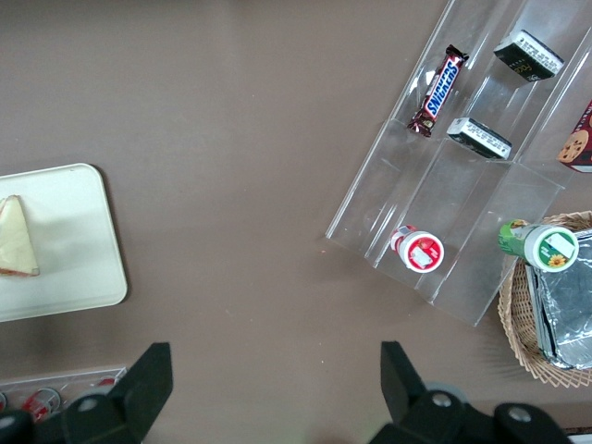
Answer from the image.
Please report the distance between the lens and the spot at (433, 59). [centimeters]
57.1

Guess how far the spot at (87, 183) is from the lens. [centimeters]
61.2

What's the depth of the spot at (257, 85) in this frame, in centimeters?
59.0

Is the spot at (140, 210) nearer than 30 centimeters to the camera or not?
No

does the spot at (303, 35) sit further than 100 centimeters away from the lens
No

